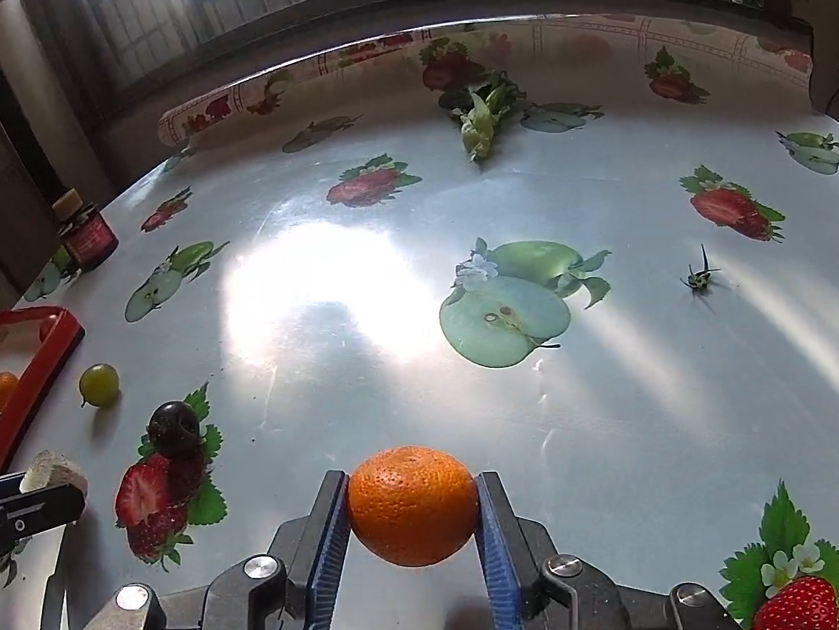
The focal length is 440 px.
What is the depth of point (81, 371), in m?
0.267
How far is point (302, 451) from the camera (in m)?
0.178
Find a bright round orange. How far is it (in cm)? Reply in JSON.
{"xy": [411, 498], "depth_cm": 10.4}
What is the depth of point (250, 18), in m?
1.204
